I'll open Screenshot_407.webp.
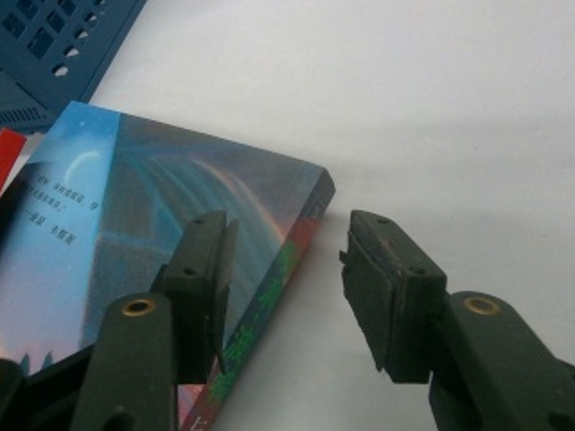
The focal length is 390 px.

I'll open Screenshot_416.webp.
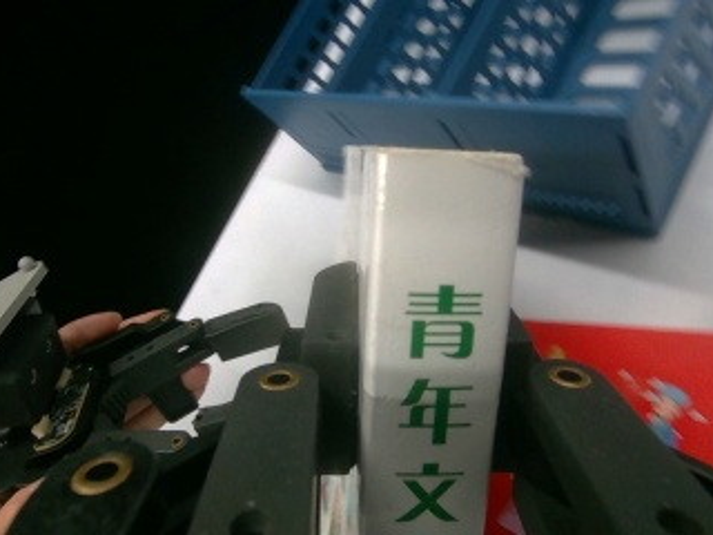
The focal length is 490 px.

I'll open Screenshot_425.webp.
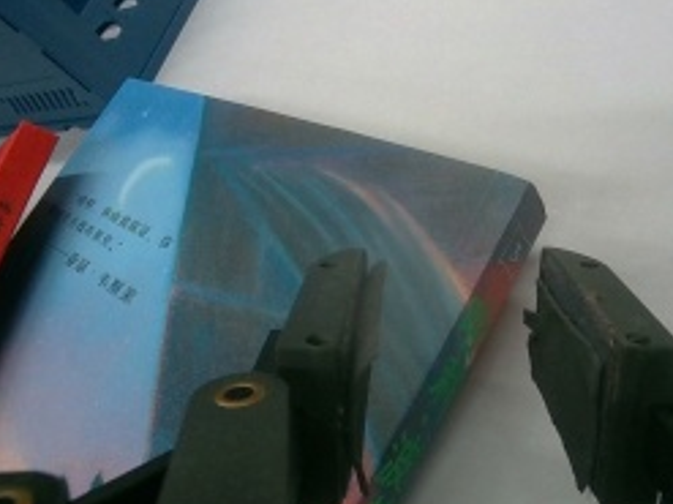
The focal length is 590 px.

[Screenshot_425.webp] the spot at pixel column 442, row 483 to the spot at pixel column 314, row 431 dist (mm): 78
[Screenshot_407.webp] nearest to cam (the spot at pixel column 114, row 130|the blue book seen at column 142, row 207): blue book seen at column 142, row 207
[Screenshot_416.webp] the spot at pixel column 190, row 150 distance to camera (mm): 1017
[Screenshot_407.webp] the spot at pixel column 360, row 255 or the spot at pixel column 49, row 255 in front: spot at pixel column 360, row 255
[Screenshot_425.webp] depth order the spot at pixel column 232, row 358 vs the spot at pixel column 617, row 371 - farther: spot at pixel column 232, row 358
